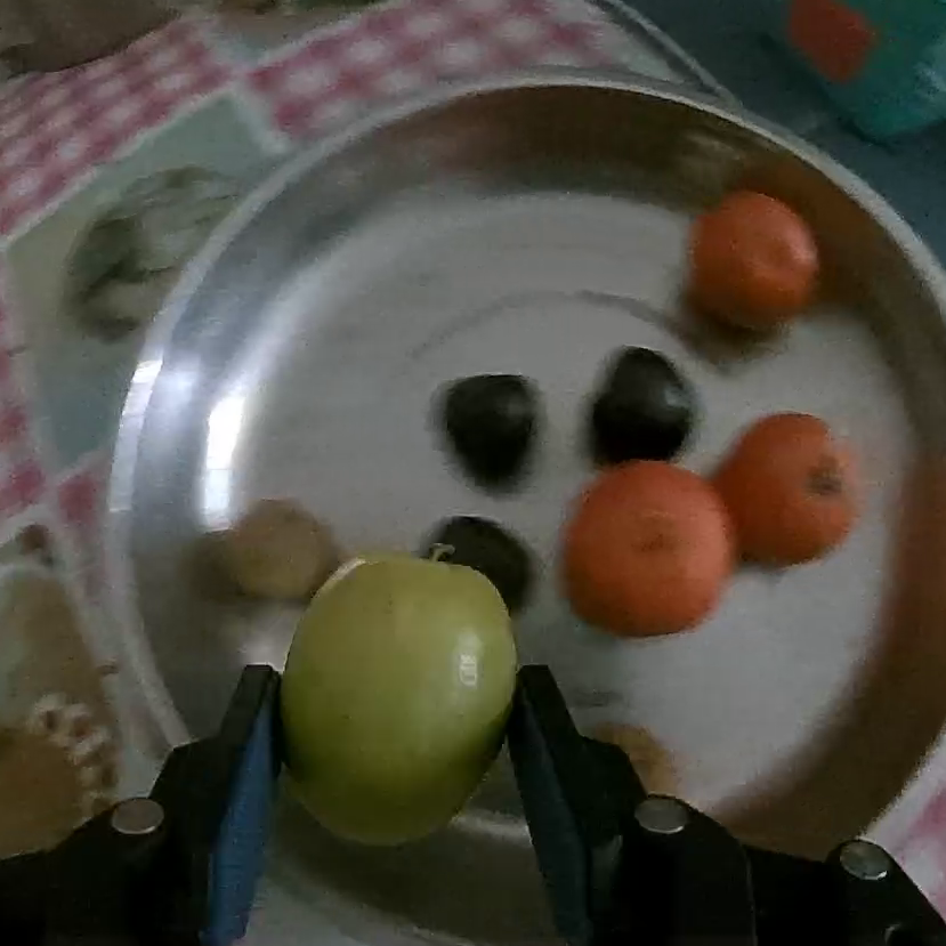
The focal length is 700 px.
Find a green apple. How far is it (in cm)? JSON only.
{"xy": [402, 661], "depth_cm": 10.2}
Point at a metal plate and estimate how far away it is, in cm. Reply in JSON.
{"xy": [509, 224], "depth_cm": 19.8}
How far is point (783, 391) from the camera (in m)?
0.170
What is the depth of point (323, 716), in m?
0.103
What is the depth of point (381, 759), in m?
0.100
